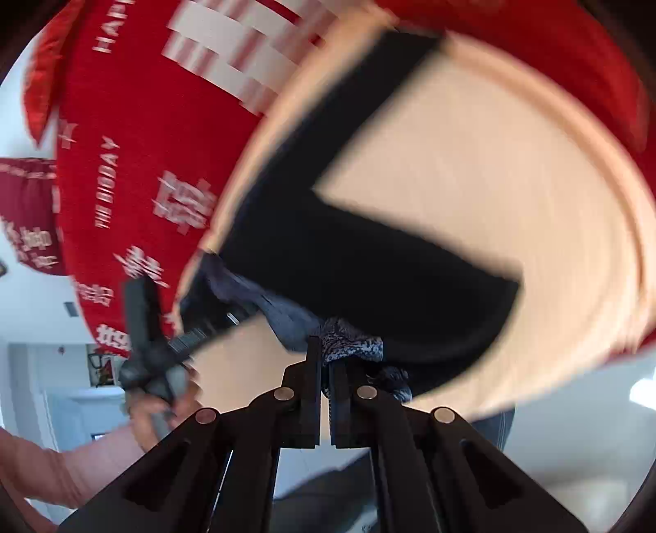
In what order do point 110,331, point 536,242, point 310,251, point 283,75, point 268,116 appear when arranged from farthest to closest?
point 110,331 > point 268,116 > point 283,75 > point 310,251 > point 536,242

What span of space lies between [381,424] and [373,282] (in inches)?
5.90

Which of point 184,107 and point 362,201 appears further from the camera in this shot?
point 184,107

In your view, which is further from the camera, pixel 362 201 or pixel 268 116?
pixel 268 116

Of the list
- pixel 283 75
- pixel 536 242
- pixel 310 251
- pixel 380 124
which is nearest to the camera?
pixel 536 242

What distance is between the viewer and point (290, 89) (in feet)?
1.174

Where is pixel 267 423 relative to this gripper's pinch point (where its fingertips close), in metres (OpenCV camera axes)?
(-0.017, 0.004, -0.067)

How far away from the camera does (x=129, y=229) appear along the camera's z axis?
1.836ft

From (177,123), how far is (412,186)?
0.451m

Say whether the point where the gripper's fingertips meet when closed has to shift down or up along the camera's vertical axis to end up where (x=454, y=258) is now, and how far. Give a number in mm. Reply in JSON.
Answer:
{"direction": "up", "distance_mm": 52}

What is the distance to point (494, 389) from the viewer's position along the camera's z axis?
0.487 ft

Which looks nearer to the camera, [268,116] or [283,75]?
[283,75]

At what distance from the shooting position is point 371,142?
0.209 m

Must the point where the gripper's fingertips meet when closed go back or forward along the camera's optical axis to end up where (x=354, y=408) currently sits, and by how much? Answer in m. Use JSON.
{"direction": "back", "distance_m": 0.056}

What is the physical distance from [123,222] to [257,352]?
1.879ft

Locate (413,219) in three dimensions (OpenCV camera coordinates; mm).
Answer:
(68, -45, 176)

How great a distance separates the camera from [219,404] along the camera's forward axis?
46.4cm

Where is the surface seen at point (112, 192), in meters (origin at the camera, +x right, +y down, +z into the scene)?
(-0.533, -0.224, 0.450)

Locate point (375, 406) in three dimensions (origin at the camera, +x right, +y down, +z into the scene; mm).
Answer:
(16, 38, 69)

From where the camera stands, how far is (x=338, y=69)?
0.888ft

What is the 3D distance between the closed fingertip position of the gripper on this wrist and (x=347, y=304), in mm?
94

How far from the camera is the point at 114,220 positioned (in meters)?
0.524

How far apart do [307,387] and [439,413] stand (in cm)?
4.5

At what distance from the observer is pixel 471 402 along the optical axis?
16.0 cm

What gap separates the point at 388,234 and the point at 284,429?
6.51 inches

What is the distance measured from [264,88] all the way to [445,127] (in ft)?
1.155

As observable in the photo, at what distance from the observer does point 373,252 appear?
205 mm
